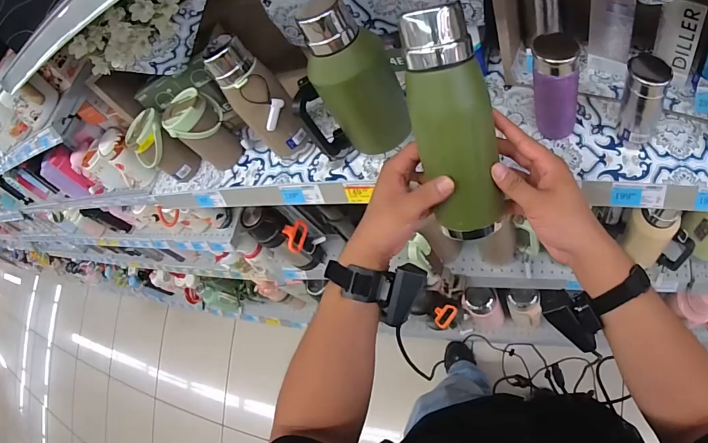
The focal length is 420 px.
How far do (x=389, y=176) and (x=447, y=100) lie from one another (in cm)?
11.5

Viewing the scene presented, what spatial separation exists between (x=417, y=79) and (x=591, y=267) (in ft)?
0.79

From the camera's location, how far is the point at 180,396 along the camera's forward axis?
6.136ft

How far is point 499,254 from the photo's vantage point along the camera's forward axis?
937 mm

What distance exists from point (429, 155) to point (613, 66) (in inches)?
14.41

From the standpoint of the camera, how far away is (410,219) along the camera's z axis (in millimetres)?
400

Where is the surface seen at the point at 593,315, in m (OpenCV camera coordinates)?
(0.228, 0.091, 0.345)

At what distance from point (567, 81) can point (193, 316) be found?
1956mm

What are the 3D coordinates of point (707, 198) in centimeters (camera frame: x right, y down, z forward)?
(46.8, -4.2, 40.8)

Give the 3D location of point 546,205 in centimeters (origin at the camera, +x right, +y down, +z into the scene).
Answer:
(18.2, -1.7, 36.4)

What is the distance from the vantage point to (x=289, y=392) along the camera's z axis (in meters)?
0.41

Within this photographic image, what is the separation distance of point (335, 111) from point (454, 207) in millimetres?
225

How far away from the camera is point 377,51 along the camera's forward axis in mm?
491

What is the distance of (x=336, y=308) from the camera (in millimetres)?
428

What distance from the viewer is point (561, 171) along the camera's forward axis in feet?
1.19

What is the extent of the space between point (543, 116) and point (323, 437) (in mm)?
473

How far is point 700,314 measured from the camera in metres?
0.83

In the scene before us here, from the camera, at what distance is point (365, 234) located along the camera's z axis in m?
0.43
